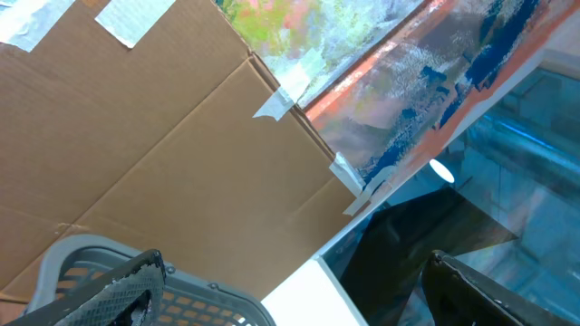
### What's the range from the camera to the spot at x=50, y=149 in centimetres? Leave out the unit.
40.2

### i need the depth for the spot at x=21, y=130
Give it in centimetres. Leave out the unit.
37.3

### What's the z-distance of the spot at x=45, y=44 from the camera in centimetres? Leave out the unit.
33.8

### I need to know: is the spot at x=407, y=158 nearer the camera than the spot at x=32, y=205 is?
No

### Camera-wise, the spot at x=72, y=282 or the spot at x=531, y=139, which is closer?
spot at x=72, y=282

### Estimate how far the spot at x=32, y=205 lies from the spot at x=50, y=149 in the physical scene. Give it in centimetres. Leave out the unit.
10.0

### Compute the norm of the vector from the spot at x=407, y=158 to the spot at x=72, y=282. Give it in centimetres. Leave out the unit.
78.1

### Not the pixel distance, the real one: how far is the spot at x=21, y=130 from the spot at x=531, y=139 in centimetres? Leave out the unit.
280.3

